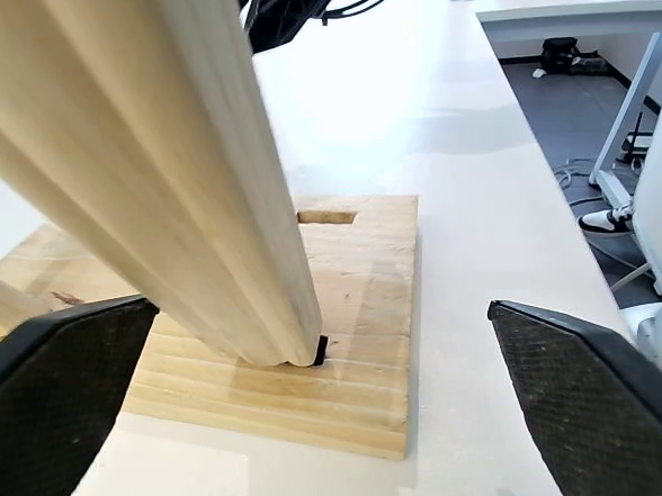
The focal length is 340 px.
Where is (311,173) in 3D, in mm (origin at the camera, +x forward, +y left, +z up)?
(282, 16, 59)

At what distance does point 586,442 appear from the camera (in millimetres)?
59

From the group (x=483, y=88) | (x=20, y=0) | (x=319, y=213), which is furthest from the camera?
(x=483, y=88)

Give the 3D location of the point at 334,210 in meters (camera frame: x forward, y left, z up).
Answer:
(0.202, -0.002, 0.021)

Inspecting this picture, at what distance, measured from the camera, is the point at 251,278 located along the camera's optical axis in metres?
0.08

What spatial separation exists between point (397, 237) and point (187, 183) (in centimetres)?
13.5

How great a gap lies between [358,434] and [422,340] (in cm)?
5.4

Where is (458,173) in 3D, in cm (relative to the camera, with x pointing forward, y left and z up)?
(25.2, -9.2, 5.3)

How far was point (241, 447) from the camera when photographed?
0.412 ft

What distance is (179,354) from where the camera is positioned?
0.459ft

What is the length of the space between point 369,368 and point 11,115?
4.55 inches

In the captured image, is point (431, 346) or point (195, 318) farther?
point (431, 346)

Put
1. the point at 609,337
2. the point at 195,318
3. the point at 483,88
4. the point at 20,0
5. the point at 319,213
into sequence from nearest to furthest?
the point at 20,0
the point at 609,337
the point at 195,318
the point at 319,213
the point at 483,88

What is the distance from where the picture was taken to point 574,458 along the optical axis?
0.199 feet

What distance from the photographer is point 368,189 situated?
0.25 meters

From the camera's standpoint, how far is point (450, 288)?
0.568ft

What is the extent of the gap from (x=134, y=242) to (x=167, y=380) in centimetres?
8.4

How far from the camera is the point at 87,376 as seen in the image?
6.8 centimetres

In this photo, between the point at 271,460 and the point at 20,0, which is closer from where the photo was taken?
the point at 20,0

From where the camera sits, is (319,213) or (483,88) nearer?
(319,213)

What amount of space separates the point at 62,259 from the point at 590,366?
24.1 centimetres

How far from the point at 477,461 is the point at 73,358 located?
123 mm

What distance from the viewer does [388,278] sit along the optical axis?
157 millimetres
